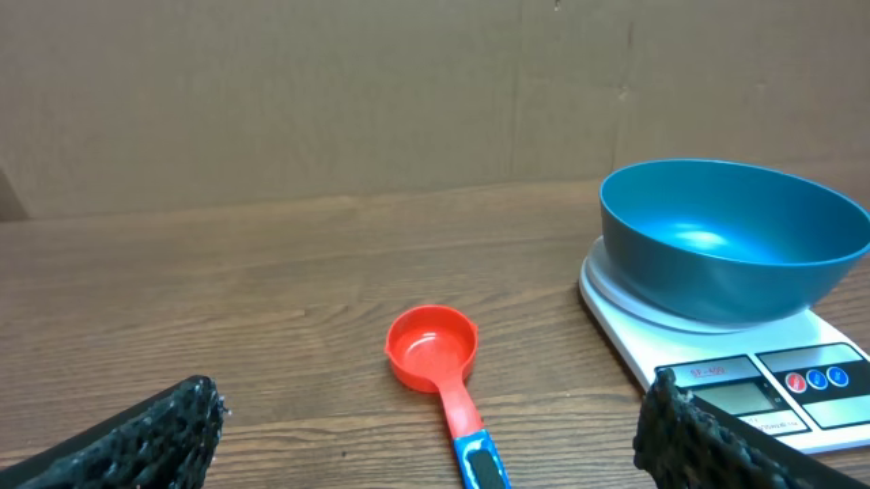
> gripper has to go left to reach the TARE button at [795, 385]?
No.
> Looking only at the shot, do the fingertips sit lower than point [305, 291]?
Yes.
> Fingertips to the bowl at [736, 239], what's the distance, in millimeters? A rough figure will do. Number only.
375
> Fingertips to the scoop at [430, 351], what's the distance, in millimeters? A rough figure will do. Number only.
231
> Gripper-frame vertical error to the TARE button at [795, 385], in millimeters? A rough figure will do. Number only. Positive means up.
-128
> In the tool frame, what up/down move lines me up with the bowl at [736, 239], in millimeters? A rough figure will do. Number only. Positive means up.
-86
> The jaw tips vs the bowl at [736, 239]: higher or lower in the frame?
Lower.
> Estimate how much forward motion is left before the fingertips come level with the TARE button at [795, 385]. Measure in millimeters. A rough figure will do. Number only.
138
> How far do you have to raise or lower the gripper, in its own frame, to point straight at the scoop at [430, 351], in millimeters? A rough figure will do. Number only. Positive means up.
-139
